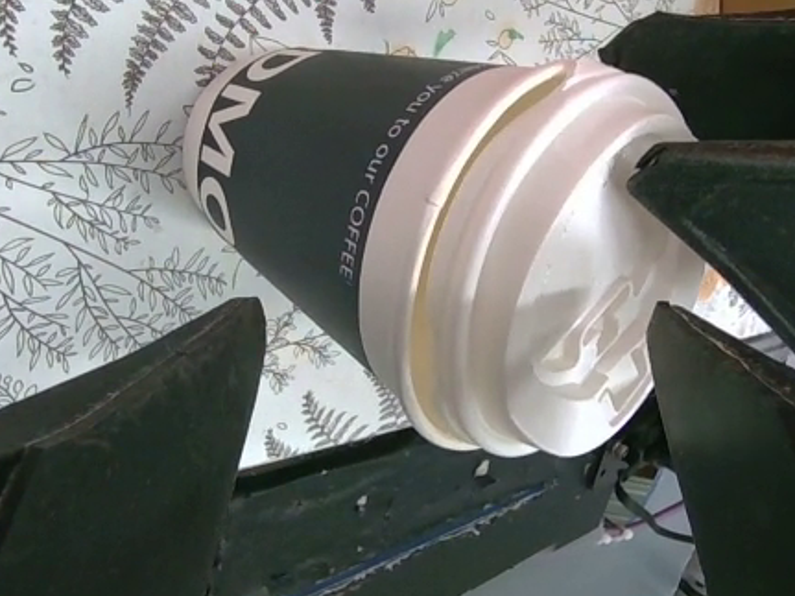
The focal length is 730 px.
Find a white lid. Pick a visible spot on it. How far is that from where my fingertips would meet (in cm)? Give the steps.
Where the fingertips would meet: pixel (456, 319), depth ≈ 14.9 cm
White lid: pixel (554, 266), depth ≈ 13.2 cm
Forward = object depth - fingertip depth = 13.2 - 14.9 = -1.7 cm
Right of the fingertips ≈ 1.8 cm
Down from the fingertips ≈ -1.2 cm
Straight-line distance = √(forward² + right² + down²) = √((-1.7)² + 1.8² + (-1.2)²) = 2.8 cm
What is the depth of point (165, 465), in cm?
10.0
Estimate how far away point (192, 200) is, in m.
0.22
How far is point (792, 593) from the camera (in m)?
0.09
